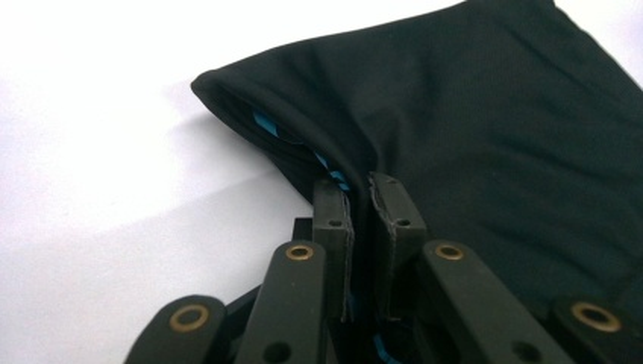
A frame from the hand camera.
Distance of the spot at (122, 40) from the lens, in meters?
The camera is 0.123 meters from the spot at (122, 40).
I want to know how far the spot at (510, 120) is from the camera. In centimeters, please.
Looks like 15.2 centimeters.
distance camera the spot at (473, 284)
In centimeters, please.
About 6.1 centimeters from the camera.
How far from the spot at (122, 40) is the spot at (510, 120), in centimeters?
It's about 16.7 centimeters.
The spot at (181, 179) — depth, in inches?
4.2 inches, roughly.
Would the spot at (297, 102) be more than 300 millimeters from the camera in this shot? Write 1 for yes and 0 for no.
0
